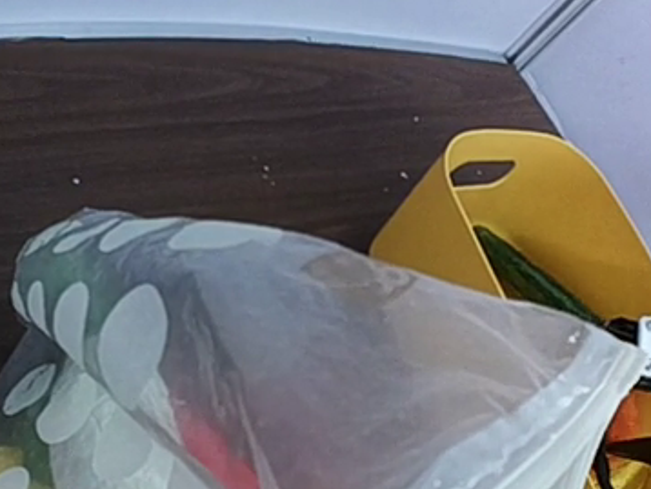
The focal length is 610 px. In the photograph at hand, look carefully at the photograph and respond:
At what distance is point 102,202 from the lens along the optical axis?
0.367 meters

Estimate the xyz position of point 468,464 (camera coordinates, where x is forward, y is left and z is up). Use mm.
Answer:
(86, -22, -33)

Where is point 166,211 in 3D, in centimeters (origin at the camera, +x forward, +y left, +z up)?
(38.8, 10.3, 2.2)

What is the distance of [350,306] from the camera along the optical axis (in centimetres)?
13.1

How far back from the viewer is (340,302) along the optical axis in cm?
13.3

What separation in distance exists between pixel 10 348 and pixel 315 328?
0.237 m

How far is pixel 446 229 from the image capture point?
0.359m

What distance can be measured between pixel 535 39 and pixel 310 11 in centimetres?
37.0

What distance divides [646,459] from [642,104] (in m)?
0.513

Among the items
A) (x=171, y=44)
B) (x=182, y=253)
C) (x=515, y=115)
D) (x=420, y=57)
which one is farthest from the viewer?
(x=515, y=115)

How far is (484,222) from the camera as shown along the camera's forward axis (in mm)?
526

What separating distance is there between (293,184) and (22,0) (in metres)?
0.257

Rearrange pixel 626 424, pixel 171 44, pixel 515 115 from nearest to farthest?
1. pixel 626 424
2. pixel 171 44
3. pixel 515 115

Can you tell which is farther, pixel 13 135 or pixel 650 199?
pixel 650 199

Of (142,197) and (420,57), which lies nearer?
(142,197)

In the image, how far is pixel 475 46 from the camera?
773 millimetres

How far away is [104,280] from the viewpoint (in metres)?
0.175

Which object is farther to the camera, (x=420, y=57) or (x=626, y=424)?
(x=420, y=57)

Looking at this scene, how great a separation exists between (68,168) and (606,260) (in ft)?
1.388

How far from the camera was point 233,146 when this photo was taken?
1.471 ft

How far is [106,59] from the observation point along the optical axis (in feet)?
1.418

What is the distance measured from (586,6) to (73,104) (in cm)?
65.7

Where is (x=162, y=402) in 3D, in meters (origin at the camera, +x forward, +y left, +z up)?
(0.138, 0.039, -0.037)
